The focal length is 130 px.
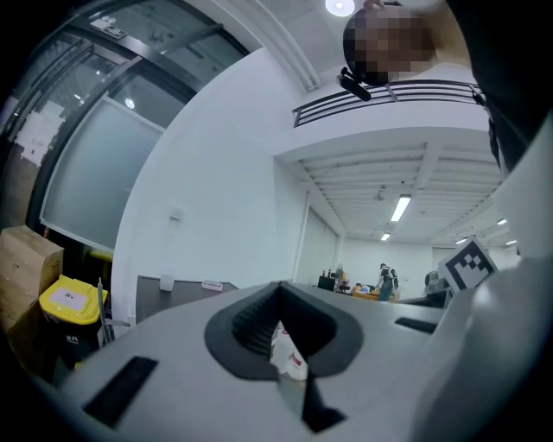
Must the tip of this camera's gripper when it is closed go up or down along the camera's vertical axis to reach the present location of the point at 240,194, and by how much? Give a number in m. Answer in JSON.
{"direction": "up", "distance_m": 0.316}

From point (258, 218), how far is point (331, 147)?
1.158 metres

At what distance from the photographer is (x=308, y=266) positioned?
2.987 meters

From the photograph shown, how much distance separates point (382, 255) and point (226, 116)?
21.433 ft

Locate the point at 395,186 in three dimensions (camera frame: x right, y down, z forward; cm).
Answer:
(205.5, -59.7, 178.4)

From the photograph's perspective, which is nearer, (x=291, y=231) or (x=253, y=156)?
(x=253, y=156)

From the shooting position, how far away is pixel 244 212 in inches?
53.02

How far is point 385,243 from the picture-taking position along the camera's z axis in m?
4.587

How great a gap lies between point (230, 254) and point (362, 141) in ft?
5.730

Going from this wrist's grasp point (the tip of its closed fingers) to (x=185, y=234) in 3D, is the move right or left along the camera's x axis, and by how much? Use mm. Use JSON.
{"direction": "left", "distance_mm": 728}

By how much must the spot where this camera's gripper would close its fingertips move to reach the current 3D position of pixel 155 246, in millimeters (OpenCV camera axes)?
(-872, 135, 616)

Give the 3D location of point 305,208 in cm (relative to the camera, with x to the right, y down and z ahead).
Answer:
(53.2, -22.2, 242.8)

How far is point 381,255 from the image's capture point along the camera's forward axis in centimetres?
455.8

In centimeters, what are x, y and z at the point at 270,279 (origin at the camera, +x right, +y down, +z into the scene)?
(-10.0, 82.0, 171.6)

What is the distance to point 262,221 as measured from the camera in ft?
5.116

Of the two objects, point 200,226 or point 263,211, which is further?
point 263,211

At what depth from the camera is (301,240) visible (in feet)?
7.573

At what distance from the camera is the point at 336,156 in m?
1.671

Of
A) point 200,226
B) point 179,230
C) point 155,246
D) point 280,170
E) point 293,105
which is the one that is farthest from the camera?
point 293,105

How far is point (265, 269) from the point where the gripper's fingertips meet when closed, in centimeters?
165.0

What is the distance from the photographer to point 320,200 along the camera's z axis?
9.575 feet

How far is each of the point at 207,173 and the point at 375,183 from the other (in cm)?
250.4

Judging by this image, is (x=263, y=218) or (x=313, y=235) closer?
(x=263, y=218)

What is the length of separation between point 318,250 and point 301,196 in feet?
6.209

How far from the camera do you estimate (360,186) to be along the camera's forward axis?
7.072 feet

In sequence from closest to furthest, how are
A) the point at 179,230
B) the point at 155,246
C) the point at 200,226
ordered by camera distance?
the point at 155,246
the point at 179,230
the point at 200,226

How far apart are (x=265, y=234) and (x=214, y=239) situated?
667 millimetres
